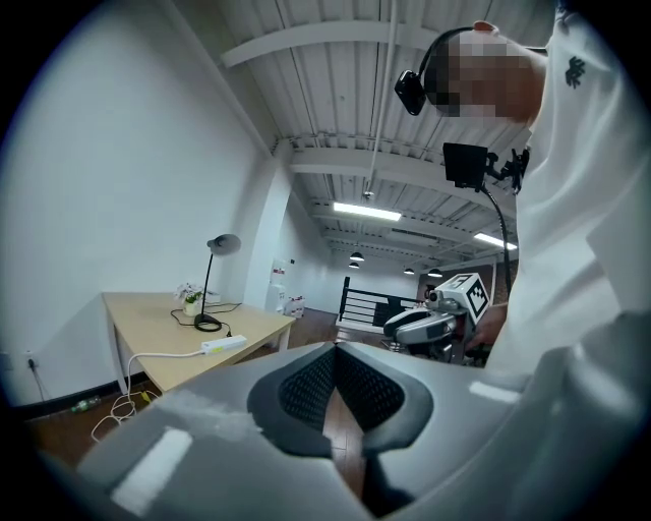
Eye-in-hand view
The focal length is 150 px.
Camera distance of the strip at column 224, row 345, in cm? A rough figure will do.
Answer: The strip at column 224, row 345 sits about 49 cm away.
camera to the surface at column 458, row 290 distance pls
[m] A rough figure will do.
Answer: Estimated at 0.21 m.
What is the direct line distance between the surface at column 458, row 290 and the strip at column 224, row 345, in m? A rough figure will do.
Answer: I get 0.74 m.
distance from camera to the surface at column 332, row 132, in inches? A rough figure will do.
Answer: I'd say 64 in.
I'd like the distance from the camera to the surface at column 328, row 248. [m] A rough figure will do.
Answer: I'd say 4.76 m.
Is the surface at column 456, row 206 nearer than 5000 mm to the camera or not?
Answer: yes
